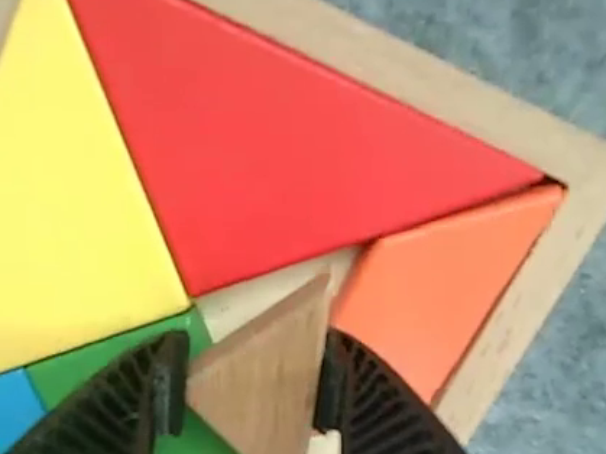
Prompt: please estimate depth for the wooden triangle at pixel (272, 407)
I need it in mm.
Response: I'd estimate 112 mm.

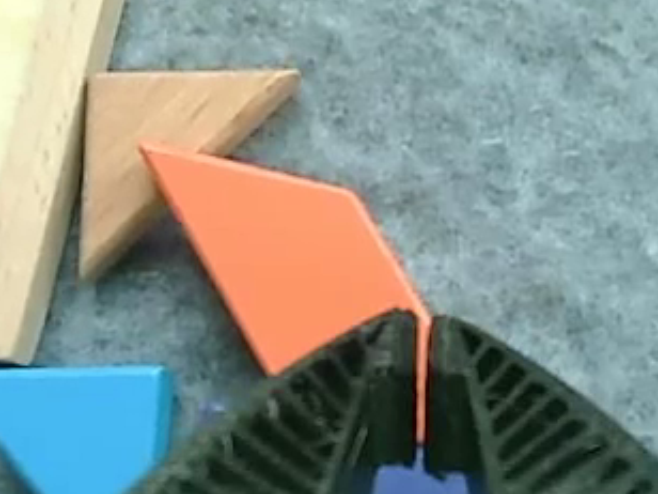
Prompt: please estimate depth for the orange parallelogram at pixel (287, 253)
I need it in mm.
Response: I'd estimate 151 mm.

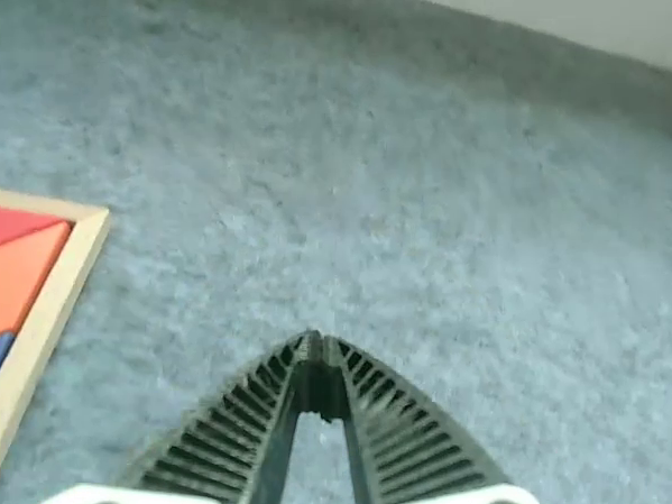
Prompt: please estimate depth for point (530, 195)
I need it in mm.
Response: I'd estimate 293 mm.

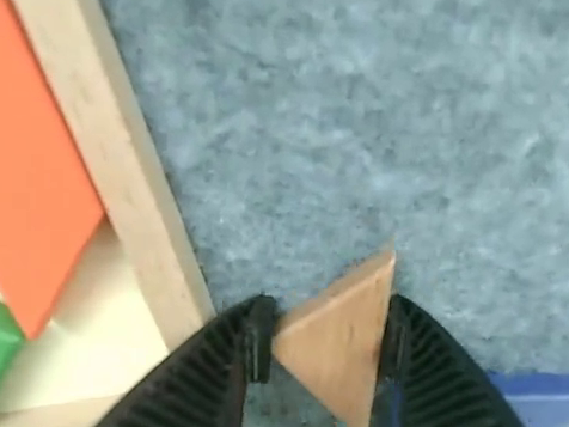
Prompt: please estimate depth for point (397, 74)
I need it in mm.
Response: I'd estimate 95 mm.

